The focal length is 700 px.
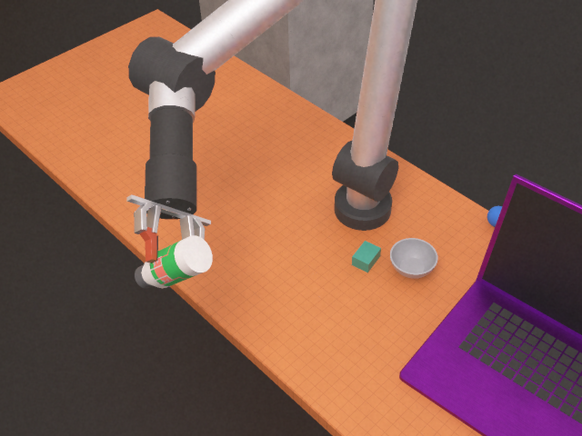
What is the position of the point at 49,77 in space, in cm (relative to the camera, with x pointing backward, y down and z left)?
(-163.7, -32.6, 55.9)

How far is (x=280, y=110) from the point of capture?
153.3 centimetres

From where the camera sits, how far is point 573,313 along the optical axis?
3.565ft

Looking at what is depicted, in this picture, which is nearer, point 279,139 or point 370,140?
point 370,140

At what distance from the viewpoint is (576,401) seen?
3.360 feet

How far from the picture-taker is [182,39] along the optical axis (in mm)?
961

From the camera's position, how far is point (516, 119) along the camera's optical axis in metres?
2.59

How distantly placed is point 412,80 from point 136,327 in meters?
1.48

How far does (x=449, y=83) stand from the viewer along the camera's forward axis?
108.46 inches

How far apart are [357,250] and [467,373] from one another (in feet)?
0.94

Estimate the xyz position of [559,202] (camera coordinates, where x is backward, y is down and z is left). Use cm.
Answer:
(-101.9, -2.3, -39.5)

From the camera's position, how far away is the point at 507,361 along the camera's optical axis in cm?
107.5

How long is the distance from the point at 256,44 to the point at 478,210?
120.5cm

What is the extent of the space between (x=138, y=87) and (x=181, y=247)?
0.28 m

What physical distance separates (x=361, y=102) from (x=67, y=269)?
1.34 m

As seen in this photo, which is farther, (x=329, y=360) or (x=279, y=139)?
(x=279, y=139)

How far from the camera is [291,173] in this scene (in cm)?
139.6

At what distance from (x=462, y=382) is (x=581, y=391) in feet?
0.58

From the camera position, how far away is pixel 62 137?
1.49 m

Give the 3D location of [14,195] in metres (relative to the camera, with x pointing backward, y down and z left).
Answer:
(-2.384, -0.075, 0.933)
